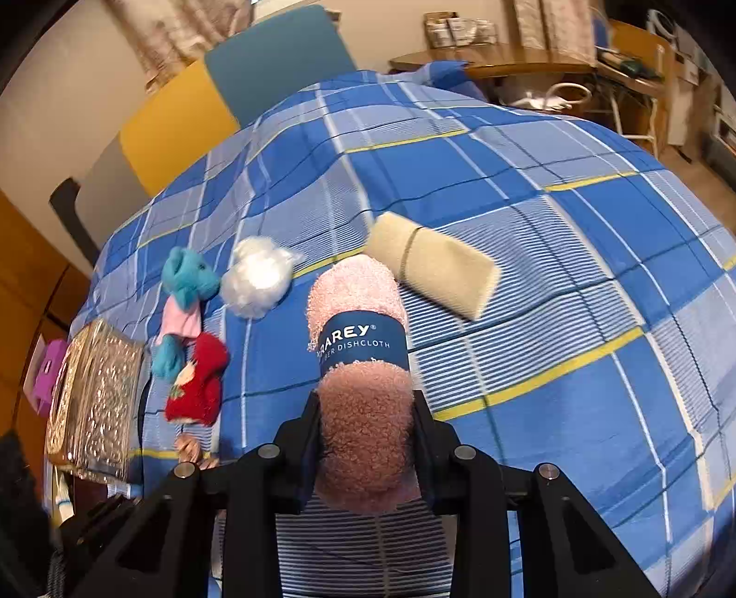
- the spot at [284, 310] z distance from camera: 10 inches
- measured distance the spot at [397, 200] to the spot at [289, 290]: 5 inches
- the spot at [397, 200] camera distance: 11 inches
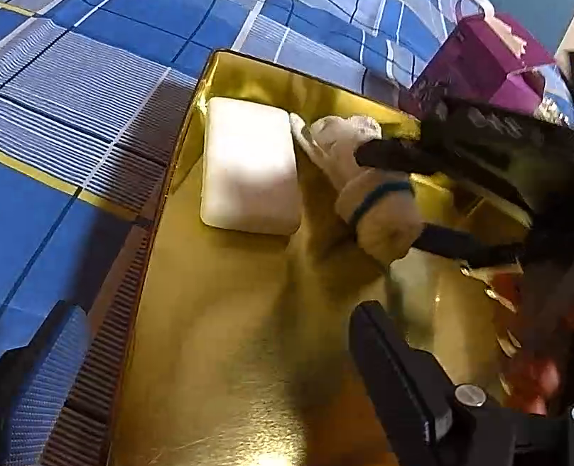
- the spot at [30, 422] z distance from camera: 3 inches
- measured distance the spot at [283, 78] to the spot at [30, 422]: 11 inches
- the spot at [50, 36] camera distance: 11 inches
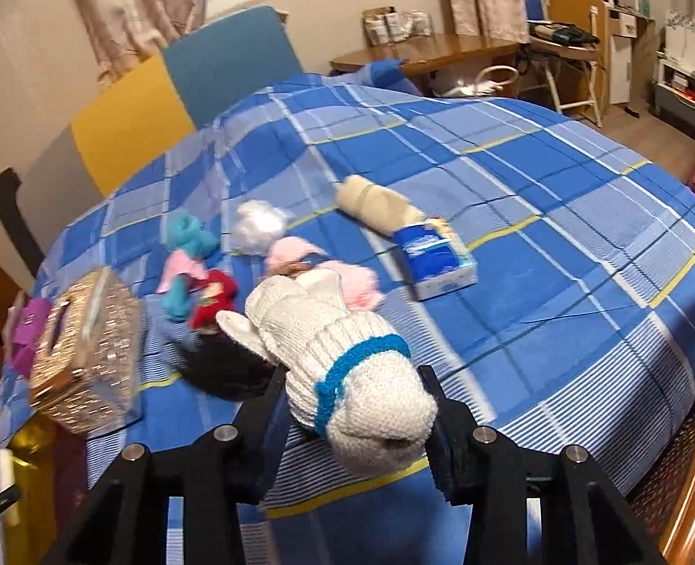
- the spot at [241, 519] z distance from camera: 7 inches
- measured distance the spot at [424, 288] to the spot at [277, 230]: 8 inches
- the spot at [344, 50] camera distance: 43 inches
